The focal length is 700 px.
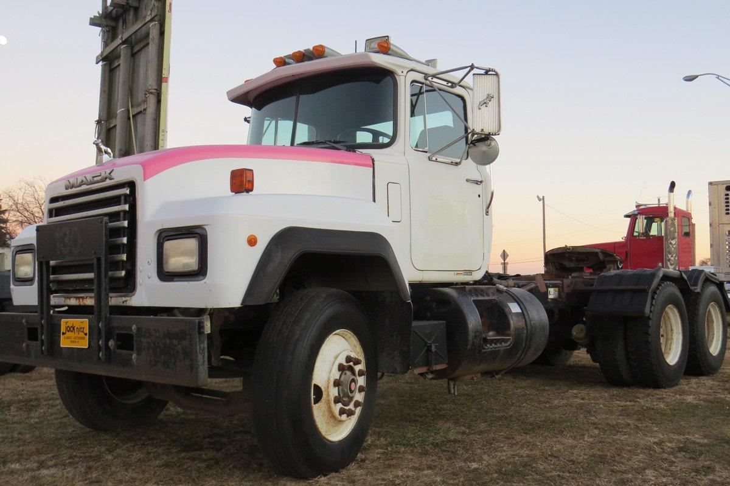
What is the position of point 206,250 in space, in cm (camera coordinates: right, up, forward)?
(-80, -4, 353)

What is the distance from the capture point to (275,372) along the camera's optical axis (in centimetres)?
371

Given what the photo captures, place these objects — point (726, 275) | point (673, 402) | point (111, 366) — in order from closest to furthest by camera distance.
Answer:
point (111, 366)
point (673, 402)
point (726, 275)

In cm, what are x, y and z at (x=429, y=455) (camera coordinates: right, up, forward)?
(41, -136, 450)

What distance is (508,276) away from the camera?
7812 mm

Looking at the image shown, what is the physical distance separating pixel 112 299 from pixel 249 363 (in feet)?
3.25

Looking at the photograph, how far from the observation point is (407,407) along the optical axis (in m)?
6.12

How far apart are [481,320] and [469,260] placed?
49 centimetres

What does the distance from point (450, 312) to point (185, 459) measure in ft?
6.88

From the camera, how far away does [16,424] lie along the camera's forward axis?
5.52m

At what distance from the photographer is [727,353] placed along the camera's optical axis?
10070mm

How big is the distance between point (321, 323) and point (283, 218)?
62 centimetres

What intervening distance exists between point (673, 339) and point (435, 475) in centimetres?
466

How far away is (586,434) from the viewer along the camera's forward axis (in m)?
5.09

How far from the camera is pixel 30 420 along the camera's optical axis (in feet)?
18.6

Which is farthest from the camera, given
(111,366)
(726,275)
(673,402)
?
(726,275)

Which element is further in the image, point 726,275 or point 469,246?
point 726,275

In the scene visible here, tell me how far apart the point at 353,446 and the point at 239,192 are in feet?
5.39

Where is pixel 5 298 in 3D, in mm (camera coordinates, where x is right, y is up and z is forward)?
(-4033, -622, 7898)

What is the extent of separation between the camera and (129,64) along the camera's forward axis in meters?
7.34

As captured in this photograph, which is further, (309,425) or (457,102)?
(457,102)

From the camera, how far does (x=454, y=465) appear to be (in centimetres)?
427

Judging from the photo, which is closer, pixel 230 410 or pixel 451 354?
pixel 230 410
